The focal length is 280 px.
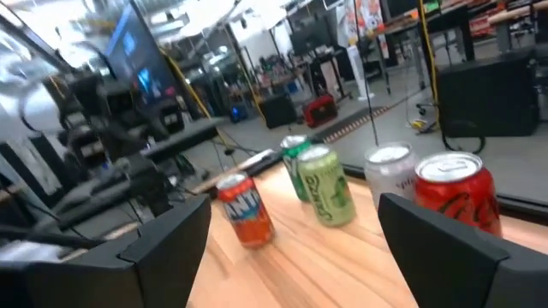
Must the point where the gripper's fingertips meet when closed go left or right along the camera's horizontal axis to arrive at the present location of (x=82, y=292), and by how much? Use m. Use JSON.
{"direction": "left", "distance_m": 0.042}

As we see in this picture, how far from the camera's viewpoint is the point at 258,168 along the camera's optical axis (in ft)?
2.665

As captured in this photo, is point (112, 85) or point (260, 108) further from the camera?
point (260, 108)

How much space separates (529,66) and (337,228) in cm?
223.5

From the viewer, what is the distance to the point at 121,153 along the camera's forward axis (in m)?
0.449

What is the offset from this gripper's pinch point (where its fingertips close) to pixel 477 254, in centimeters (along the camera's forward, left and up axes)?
(-4.7, -3.6, -0.4)

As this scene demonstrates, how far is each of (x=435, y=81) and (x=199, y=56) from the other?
4.407m

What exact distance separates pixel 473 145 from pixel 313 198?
83.22 inches

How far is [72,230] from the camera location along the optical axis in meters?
1.006

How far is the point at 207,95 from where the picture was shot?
215.64 inches

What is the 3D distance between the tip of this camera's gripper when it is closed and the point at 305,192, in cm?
43.4

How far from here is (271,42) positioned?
5.253m

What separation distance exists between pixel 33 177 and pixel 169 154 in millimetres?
4405

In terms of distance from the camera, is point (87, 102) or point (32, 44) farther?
point (32, 44)

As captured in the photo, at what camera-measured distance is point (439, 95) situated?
2.117 metres

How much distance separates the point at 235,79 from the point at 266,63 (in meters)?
0.687

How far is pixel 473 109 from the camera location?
201.1 centimetres

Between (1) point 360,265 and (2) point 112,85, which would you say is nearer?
(1) point 360,265

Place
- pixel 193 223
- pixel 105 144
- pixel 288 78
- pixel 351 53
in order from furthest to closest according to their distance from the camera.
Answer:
1. pixel 288 78
2. pixel 351 53
3. pixel 105 144
4. pixel 193 223

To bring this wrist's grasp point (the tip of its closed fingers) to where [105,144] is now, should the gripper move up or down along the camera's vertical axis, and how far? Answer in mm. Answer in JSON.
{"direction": "up", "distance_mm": 36}

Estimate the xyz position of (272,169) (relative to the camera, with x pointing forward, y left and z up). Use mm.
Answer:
(800, -2, -41)

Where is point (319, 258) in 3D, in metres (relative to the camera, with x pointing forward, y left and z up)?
(0.391, -0.067, -0.146)

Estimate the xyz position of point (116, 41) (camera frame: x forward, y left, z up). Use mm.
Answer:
(1278, 720, 529)

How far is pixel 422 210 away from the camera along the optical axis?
87mm

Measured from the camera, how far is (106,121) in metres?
0.463

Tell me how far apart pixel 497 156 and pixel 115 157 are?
7.371 feet

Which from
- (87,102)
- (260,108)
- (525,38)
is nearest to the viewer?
(87,102)
